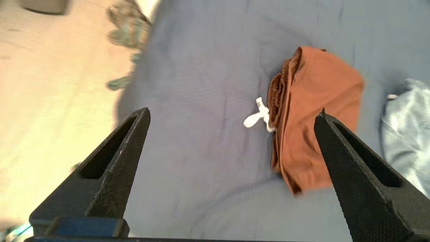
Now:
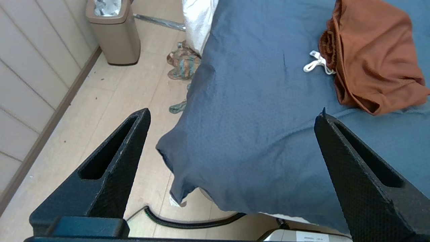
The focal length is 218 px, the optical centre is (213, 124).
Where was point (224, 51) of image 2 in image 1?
[156, 91]
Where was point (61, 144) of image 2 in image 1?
out of view
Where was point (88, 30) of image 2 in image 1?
out of view
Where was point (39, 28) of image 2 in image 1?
out of view
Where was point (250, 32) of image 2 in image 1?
[193, 65]
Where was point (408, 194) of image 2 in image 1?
on the gripper
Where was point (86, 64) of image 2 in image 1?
out of view
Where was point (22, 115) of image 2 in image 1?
out of view
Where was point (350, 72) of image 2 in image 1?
[288, 138]
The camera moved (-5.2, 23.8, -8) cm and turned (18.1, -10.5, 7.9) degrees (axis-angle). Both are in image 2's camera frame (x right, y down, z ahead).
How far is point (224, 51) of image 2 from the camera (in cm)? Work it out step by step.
Same point in image 1: (156, 91)
Lens distortion: small
Corrected for the turn = (156, 91) rotated by (-18.1, 10.5, -7.9) degrees = (198, 166)
Disparity in y = 166 − 51 = 115 px
Pixels from centre = 166 − 124 = 42 px
Depth = (focal length × move down − pixels from centre × move ahead) / disparity = (218 × 23.8 − 42 × (-8)) / 115 = (5188.4 − (-336)) / 115 = 5524.4 / 115 = 48.0 cm
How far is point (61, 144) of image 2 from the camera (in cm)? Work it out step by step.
Same point in image 1: out of view, so can't triangulate
Depth ≈ 89.6 cm
